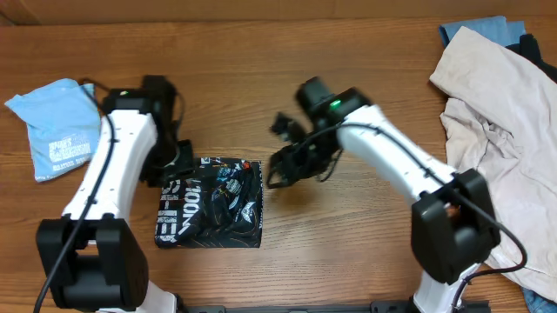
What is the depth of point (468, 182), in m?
0.46
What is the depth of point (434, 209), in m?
0.45
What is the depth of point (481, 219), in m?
0.47
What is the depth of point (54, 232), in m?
0.42
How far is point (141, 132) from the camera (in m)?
0.53
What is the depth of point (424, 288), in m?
0.63
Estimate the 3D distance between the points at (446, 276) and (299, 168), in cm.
32.1
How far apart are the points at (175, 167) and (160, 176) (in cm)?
3.1
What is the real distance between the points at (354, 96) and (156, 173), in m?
0.37
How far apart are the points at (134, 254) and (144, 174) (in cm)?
27.8
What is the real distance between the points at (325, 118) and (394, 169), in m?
0.15
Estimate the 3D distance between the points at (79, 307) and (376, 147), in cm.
41.5
